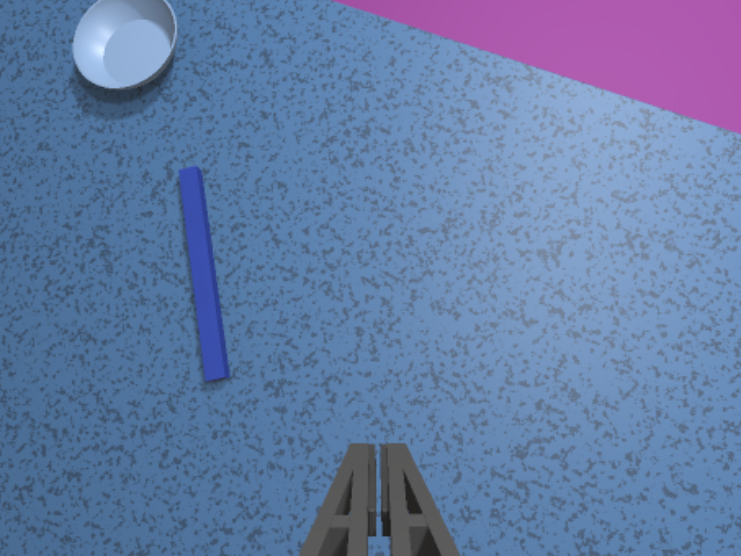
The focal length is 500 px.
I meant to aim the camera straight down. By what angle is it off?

about 16°

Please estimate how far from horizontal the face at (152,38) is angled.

about 0°

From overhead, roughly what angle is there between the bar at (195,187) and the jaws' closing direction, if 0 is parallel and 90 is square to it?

about 80°

